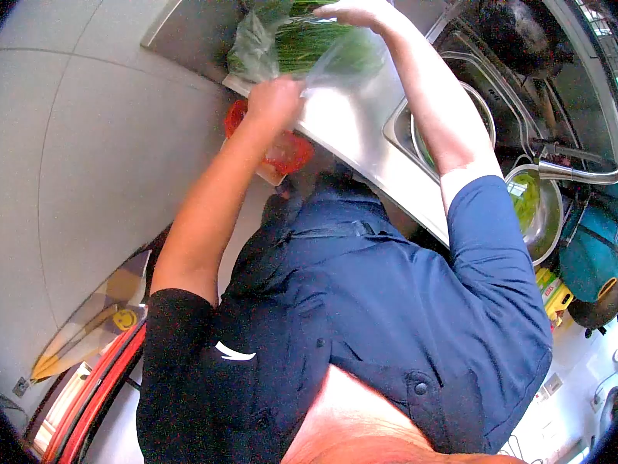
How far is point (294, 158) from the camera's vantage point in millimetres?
655

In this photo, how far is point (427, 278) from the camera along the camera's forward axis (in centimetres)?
21.6

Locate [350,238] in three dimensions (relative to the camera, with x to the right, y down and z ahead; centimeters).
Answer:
(5.3, 0.8, 30.4)

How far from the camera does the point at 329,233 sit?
313 mm

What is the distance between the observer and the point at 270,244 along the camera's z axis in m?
0.32

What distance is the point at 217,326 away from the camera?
22.1 cm

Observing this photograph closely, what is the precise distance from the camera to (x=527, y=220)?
0.56 metres

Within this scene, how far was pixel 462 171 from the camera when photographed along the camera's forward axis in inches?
9.51

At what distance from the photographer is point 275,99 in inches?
12.67

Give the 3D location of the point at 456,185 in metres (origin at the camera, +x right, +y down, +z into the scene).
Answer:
(0.185, -0.055, 0.252)

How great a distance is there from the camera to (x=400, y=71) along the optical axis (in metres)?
0.24

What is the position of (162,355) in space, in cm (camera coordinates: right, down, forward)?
(-17.7, 15.4, 22.0)
